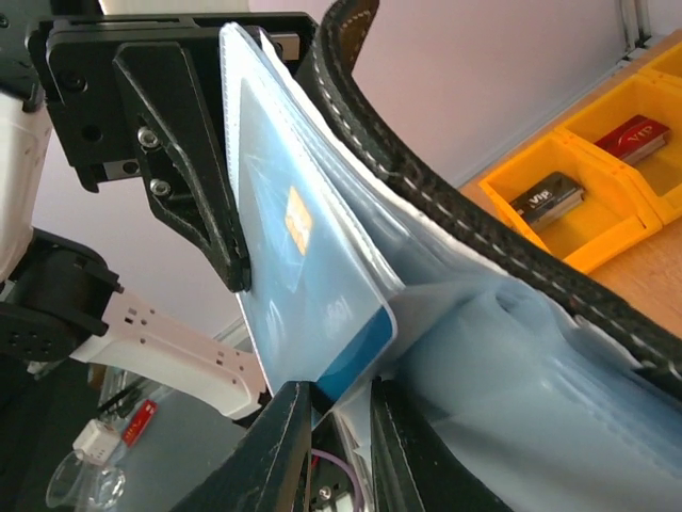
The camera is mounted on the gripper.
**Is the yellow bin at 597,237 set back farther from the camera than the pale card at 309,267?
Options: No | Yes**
Yes

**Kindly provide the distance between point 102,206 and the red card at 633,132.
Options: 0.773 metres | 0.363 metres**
0.773 metres

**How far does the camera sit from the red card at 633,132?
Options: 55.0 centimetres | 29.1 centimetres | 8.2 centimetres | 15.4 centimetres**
55.0 centimetres

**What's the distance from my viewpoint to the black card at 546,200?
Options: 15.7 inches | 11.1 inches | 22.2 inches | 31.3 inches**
22.2 inches

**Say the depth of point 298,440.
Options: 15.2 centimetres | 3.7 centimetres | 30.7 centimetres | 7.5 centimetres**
7.5 centimetres

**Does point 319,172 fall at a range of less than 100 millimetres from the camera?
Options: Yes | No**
Yes

